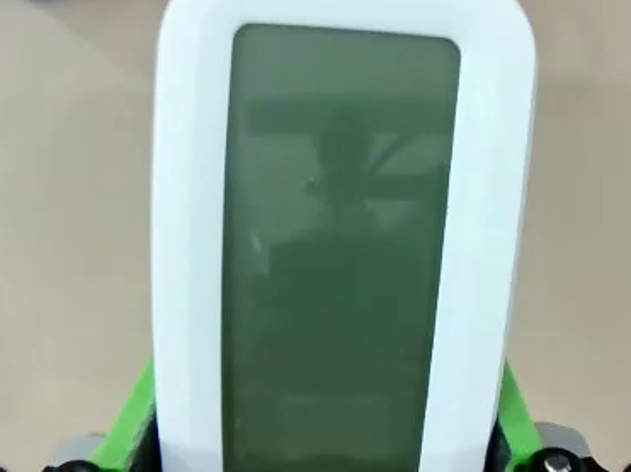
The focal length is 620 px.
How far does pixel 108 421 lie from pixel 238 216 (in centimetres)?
25.6

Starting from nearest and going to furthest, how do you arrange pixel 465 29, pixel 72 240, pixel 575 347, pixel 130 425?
pixel 465 29 → pixel 130 425 → pixel 575 347 → pixel 72 240

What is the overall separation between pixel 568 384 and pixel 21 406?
0.30m

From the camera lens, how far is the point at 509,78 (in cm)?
9.8

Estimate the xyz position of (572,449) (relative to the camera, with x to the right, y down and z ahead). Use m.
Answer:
(0.048, 0.041, 0.106)

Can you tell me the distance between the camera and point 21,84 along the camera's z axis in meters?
0.31

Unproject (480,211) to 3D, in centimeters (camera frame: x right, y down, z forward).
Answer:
(2.8, -0.4, 10.3)

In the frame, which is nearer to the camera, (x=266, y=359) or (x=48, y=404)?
(x=266, y=359)

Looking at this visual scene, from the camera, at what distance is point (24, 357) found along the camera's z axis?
32.2 cm

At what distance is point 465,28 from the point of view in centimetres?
9.6

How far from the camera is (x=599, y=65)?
0.26 metres

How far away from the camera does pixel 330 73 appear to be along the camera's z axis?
0.327 ft

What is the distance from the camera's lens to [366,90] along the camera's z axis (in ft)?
0.33

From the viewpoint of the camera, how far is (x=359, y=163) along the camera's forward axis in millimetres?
103

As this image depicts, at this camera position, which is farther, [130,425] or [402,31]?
[130,425]

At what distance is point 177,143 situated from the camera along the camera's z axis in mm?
103

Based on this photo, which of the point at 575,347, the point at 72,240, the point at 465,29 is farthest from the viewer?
the point at 72,240

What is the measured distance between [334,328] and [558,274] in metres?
0.20

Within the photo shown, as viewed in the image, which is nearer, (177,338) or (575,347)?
(177,338)

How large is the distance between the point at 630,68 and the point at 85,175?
0.911ft

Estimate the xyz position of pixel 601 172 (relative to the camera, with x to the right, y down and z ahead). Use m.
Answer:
(0.133, -0.029, 0.264)

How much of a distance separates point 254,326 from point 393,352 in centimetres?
2.5
